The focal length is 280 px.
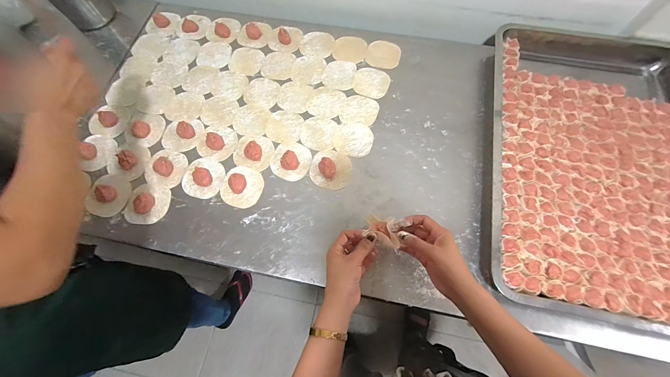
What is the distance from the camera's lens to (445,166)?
56.1cm

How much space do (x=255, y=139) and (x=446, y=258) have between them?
424mm

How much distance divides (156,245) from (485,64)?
787 mm

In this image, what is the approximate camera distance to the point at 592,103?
1.855 feet

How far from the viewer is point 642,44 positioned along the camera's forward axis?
605 millimetres

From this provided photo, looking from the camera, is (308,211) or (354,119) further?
(354,119)

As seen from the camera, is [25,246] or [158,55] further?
[158,55]

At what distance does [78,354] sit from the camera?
51.1 centimetres

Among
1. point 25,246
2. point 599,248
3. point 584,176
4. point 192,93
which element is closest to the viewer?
point 25,246

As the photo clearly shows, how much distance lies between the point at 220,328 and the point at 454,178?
1076mm

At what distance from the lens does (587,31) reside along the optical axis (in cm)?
64.0

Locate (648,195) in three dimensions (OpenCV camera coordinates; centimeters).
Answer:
(54.8, 1.1, 49.4)

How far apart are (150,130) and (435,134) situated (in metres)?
0.596

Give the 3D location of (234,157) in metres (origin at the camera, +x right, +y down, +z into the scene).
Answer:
(-0.204, -0.063, 0.573)

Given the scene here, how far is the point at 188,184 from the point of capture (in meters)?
0.549

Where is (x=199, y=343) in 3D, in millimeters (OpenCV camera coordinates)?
(-536, 615, 1121)

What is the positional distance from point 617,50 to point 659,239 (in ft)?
1.448

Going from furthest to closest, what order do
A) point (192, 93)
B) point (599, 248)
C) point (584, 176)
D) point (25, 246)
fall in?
point (192, 93)
point (584, 176)
point (599, 248)
point (25, 246)

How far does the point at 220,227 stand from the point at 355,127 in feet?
1.089

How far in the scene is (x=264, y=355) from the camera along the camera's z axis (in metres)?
1.128

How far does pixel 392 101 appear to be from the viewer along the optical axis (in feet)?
2.026

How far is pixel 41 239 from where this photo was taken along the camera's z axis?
311 mm
